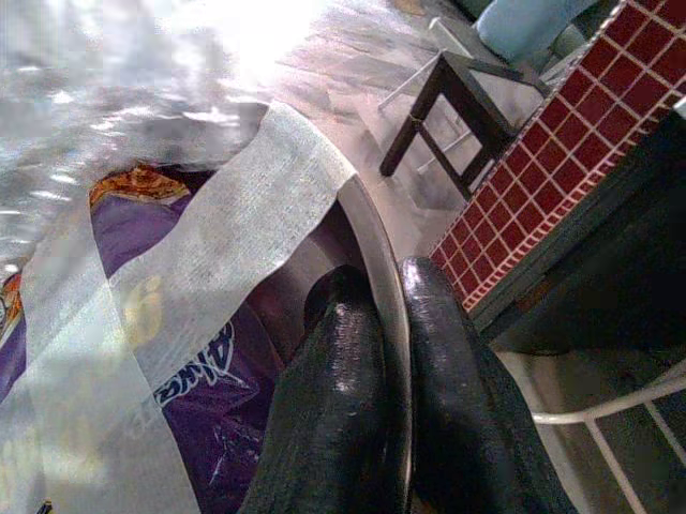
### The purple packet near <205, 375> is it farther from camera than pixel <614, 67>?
No

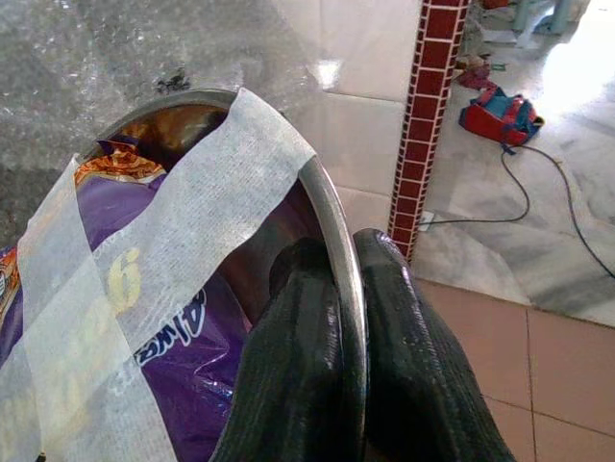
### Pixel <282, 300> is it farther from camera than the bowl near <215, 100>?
No

